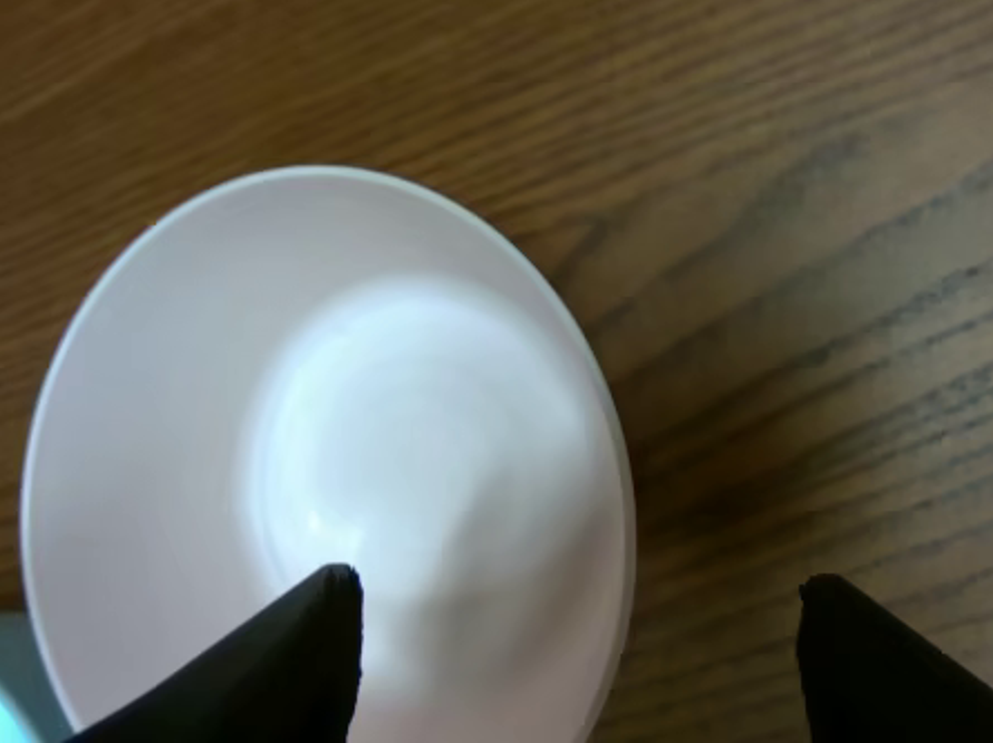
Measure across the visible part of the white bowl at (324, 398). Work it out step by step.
True size: about 12.1 cm
Edges: (27, 455), (623, 455)
Apparent size = 623 - 27 = 596 px
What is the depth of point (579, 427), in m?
0.16
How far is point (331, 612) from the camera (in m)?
0.08
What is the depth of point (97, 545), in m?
0.15
